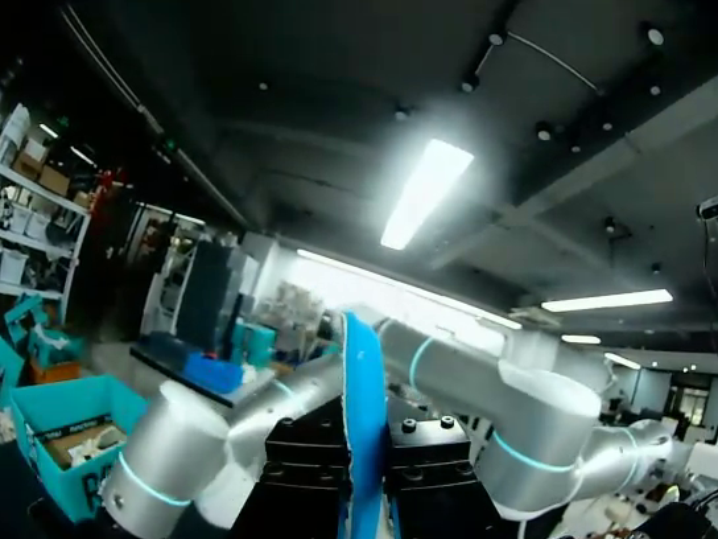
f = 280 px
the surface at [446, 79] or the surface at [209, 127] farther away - The surface at [209, 127].
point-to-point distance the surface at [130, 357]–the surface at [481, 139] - 10.3 feet.
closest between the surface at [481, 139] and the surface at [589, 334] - The surface at [481, 139].
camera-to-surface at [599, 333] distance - 13.9 feet.
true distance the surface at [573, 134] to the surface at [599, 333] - 16.7 feet.
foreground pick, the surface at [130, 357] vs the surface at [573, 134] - The surface at [130, 357].
